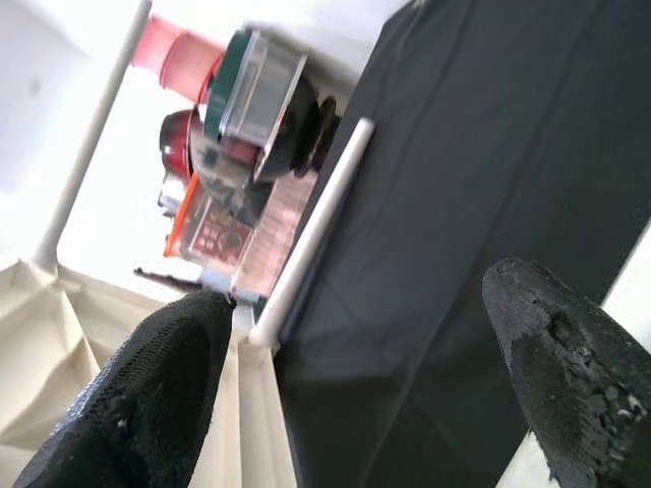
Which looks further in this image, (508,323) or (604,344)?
(508,323)

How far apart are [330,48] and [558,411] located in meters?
1.09

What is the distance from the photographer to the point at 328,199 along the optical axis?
64.9 cm

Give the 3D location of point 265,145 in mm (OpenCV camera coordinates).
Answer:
(-170, -266, 1174)

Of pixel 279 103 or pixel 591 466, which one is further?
pixel 279 103

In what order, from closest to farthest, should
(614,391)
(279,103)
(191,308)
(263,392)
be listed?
1. (614,391)
2. (191,308)
3. (263,392)
4. (279,103)

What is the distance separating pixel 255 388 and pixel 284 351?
123 mm

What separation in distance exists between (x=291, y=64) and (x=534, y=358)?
1140mm

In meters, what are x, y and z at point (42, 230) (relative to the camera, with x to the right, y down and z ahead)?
(-0.373, -0.012, 0.541)

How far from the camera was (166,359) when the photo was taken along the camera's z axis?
6.9 centimetres

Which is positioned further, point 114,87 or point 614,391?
point 114,87

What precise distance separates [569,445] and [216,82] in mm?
1159

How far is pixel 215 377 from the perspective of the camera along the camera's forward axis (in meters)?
0.09

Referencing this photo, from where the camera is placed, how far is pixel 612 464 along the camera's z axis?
0.197 feet

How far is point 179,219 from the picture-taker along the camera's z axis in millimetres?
1469

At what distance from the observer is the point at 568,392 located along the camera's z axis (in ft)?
0.22

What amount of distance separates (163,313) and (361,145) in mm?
607

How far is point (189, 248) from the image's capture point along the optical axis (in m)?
1.49

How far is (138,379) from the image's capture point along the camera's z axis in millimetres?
64

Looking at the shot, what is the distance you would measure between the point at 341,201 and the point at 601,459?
0.60 m

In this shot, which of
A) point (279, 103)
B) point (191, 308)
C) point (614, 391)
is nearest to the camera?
point (614, 391)

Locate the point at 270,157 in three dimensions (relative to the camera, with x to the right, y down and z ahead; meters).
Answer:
(-0.158, -0.235, 1.176)

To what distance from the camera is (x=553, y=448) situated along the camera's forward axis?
73mm
